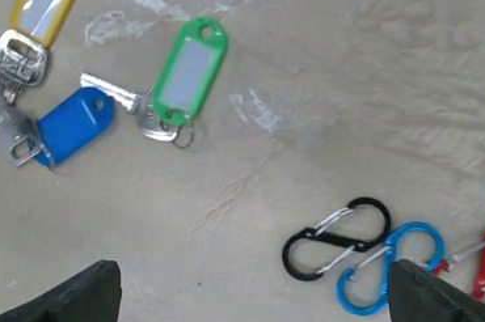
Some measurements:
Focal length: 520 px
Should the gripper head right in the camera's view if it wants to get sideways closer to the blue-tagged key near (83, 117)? No
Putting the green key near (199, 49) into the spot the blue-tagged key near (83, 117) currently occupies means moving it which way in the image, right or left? Left
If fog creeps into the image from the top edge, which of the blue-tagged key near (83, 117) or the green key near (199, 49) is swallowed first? The green key
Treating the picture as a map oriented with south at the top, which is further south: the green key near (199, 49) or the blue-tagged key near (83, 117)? The green key
